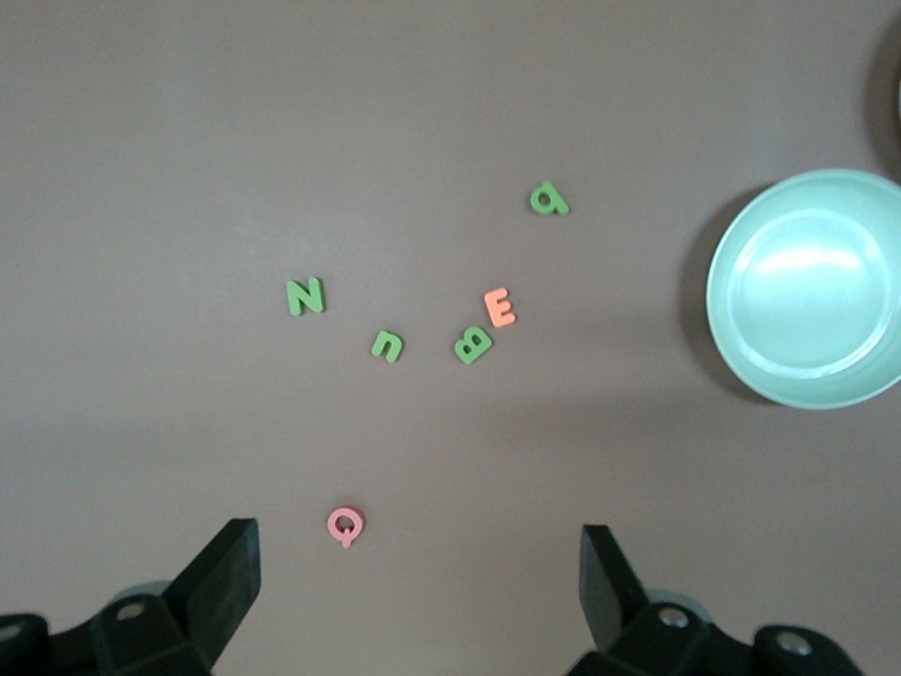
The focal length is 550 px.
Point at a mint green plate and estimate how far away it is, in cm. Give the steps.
Pixel: (805, 268)
Edges: (803, 175), (803, 407)
Size in the image = 407 - 175 = 232 px
Actual size ≈ 19.6 cm
Distance = focal length * actual size / size in the image = 550 * 19.6 / 232 = 46.5 cm
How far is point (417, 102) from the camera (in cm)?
47.6
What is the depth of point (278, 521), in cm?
51.8
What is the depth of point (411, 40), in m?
0.47
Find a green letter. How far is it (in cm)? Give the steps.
Pixel: (473, 344)
Edges: (459, 358), (485, 332)
Size in the image = sqrt((485 - 459)^2 + (358 - 332)^2) = 37 px
Actual size ≈ 3.3 cm
Distance = focal length * actual size / size in the image = 550 * 3.3 / 37 = 49.1 cm
